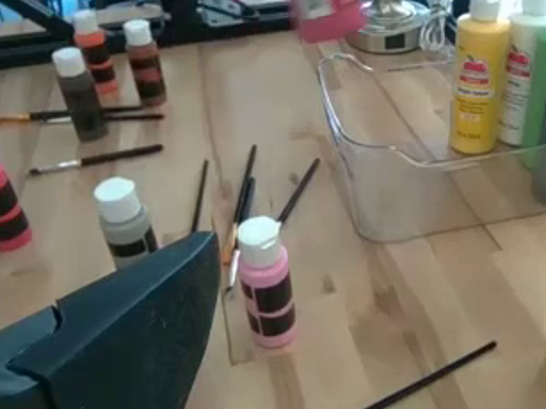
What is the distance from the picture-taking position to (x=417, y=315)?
1.406 ft

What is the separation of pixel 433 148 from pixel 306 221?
0.167 meters

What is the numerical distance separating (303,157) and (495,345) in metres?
0.284

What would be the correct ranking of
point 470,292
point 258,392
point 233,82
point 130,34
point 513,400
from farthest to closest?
1. point 233,82
2. point 130,34
3. point 470,292
4. point 258,392
5. point 513,400

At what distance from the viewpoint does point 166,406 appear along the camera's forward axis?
0.300 feet

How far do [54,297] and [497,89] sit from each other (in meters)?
0.420

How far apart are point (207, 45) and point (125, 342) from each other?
812mm

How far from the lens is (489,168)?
44.3 centimetres

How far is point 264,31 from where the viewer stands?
2.851ft

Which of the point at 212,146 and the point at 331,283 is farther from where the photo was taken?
the point at 212,146

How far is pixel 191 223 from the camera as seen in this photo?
544 millimetres

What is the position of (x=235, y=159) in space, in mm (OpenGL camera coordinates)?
(-36, 48, -615)

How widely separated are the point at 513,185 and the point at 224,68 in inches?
17.69

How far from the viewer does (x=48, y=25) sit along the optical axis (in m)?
0.832

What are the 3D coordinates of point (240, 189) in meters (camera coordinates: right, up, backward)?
(-0.029, 0.015, -0.572)

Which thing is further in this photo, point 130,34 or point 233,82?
point 233,82

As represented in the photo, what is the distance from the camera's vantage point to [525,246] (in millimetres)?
467

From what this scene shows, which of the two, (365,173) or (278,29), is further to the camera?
(278,29)

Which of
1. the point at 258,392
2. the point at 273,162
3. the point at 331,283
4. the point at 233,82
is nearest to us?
the point at 258,392

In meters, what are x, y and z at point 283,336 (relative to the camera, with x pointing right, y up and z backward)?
(0.009, -0.092, -0.418)

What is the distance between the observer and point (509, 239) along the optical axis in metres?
0.475

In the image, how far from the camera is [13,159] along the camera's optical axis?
65.9 centimetres

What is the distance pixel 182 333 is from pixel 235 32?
2.675ft
